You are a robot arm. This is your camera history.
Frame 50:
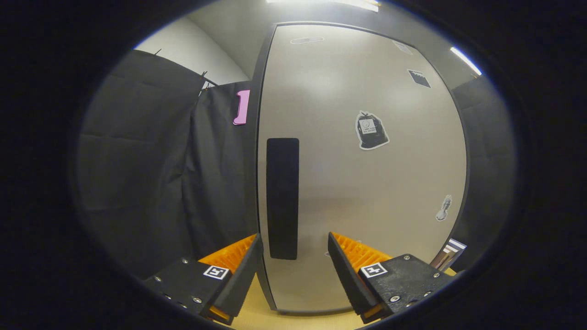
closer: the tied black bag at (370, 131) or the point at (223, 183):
the tied black bag at (370, 131)
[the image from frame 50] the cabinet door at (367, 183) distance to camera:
16.5 centimetres
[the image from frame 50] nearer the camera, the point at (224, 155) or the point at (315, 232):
the point at (315, 232)
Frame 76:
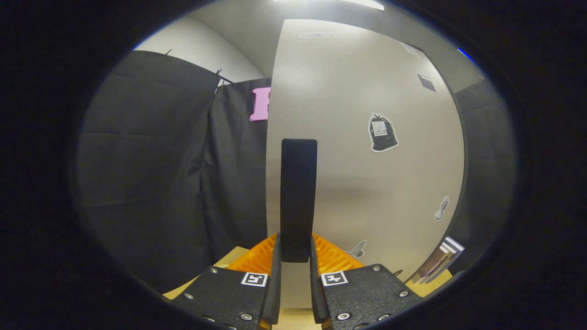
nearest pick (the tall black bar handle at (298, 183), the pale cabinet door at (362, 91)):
the tall black bar handle
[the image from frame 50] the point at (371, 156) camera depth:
16.4 centimetres
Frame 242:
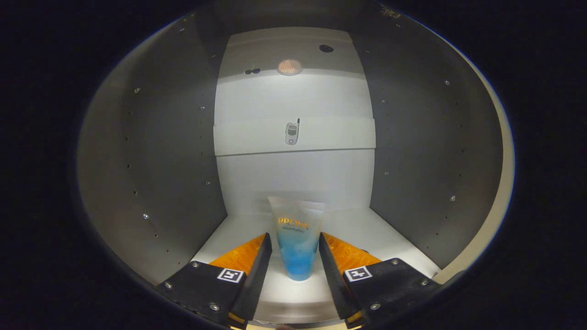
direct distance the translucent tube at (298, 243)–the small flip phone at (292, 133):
22.5 centimetres
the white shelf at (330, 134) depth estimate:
28.1 centimetres
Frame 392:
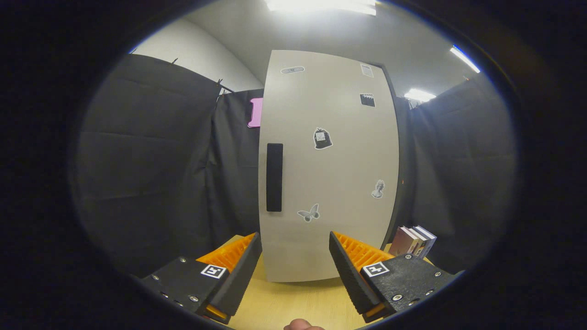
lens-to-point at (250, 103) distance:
106.3 centimetres
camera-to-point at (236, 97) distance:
105.7 centimetres
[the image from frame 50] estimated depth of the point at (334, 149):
16.7 centimetres
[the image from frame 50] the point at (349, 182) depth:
16.7 centimetres
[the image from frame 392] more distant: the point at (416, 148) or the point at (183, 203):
the point at (416, 148)
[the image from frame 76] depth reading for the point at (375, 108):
16.2 centimetres
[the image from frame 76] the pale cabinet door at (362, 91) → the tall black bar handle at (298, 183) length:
16.3 centimetres
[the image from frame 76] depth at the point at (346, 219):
17.4 centimetres
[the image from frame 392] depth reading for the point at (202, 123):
94.7 centimetres
